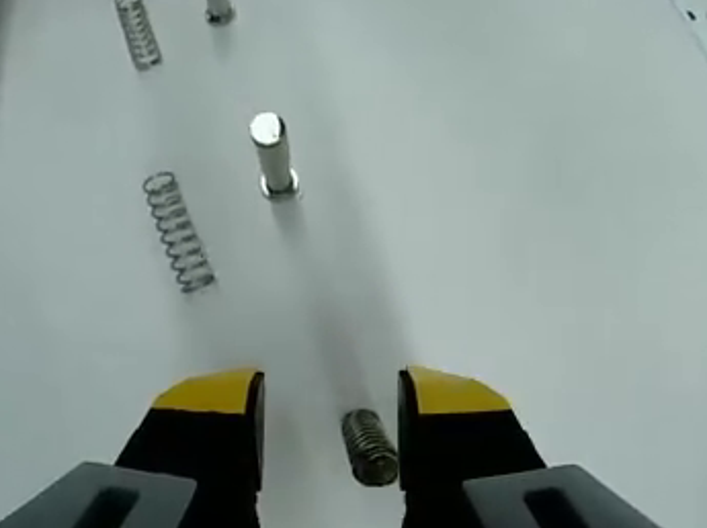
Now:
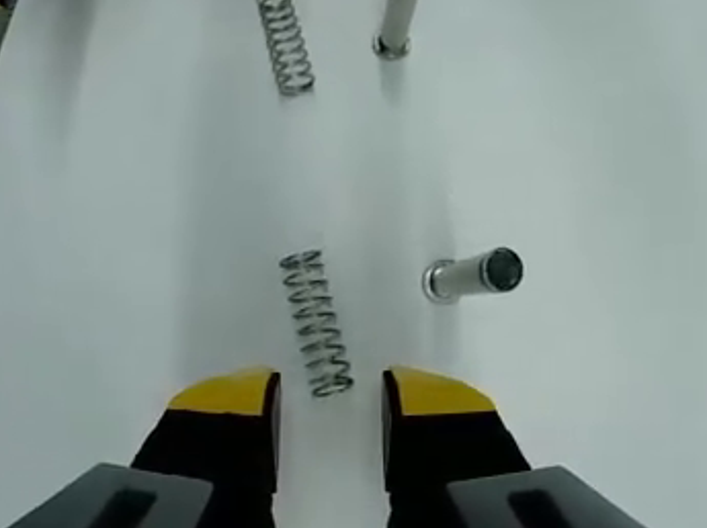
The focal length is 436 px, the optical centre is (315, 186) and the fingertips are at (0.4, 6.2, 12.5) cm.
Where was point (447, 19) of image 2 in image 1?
out of view
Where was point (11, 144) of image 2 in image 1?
out of view
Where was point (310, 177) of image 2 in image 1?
[165, 128]
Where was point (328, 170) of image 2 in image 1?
[178, 120]
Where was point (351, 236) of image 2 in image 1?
[202, 171]
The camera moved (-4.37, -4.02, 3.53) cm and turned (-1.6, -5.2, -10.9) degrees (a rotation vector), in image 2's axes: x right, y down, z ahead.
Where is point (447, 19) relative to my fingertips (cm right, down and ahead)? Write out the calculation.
Same point in image 1: out of view, so can't triangulate
Depth ≈ 18.8 cm
Right of the camera ≈ 6.2 cm
Down from the camera ≈ -7.9 cm
From the fingertips = (right, down, depth) − fingertips = (6.2, -7.9, 18.8) − (0.4, 6.2, 12.5) = (5.8, -14.1, 6.3) cm
Would the fingertips close on that exact spot? no
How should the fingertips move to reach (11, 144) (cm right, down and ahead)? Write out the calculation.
Same point in image 1: out of view, so can't triangulate
Depth ≈ 17.3 cm
Right of the camera ≈ -14.7 cm
Down from the camera ≈ -2.0 cm
From the fingertips = (right, down, depth) − fingertips = (-14.7, -2.0, 17.3) − (0.4, 6.2, 12.5) = (-15.1, -8.2, 4.8) cm
Would the fingertips close on that exact spot? no
